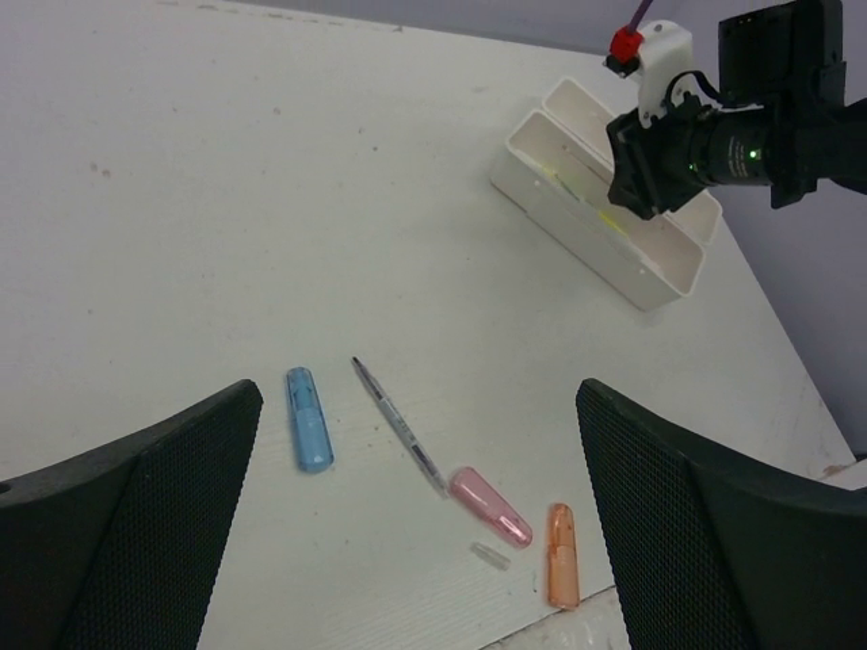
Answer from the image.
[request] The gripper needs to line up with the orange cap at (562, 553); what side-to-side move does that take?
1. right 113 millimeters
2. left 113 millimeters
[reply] 1.
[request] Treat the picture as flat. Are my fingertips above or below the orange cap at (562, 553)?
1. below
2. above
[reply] 2.
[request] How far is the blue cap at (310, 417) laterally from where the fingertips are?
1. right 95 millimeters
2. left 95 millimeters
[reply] 2.
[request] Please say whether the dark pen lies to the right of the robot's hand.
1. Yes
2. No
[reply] 2.
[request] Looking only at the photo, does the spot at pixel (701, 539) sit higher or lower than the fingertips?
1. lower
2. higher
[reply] 1.
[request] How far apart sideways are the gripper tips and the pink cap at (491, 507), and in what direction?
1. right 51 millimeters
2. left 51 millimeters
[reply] 1.
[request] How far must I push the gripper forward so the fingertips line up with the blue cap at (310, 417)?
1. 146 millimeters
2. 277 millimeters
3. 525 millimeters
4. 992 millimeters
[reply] 1.
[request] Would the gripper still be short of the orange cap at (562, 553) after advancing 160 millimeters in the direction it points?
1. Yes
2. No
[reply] 2.
